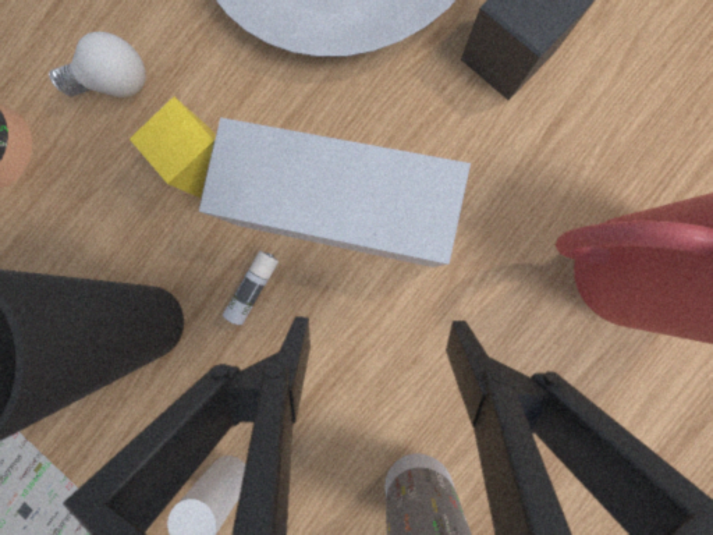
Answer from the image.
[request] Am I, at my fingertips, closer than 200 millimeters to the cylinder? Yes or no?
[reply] Yes
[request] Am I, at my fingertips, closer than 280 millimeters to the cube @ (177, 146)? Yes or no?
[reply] Yes
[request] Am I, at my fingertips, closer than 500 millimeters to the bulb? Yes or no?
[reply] Yes
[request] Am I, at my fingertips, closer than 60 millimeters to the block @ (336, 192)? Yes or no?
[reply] No
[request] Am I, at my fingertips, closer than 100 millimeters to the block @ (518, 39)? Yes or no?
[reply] No
